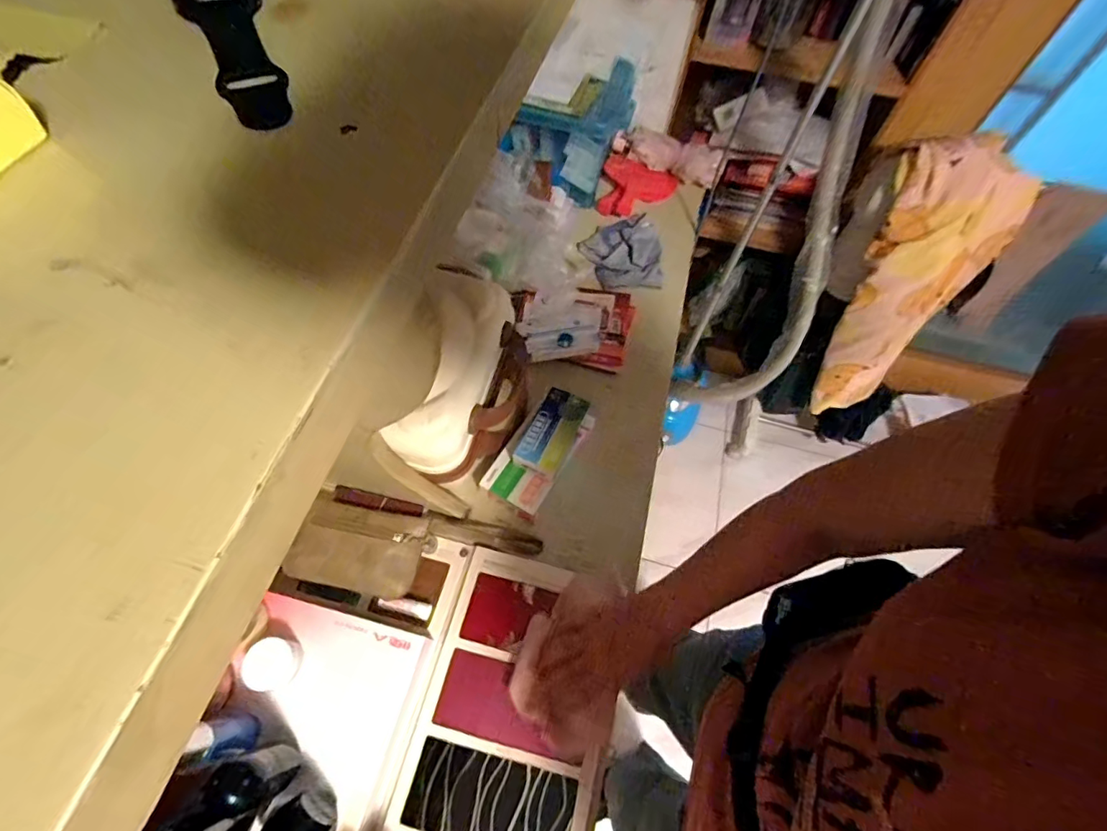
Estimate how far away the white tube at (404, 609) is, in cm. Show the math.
Edges: (377, 599), (431, 614)
Real span: about 6.9 cm
Apparent span = sqrt((431 - 377)^2 + (614 - 599)^2) = 56 px
Focal length: about 490 px
Depth = focal length * real span / apparent span = 490 * 6.9 / 56 = 60.4 cm
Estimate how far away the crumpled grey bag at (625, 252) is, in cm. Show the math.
Edges: (576, 248), (662, 248)
Real span: about 16.6 cm
Apparent span = 662 - 576 = 86 px
Depth = focal length * real span / apparent span = 490 * 16.6 / 86 = 94.6 cm
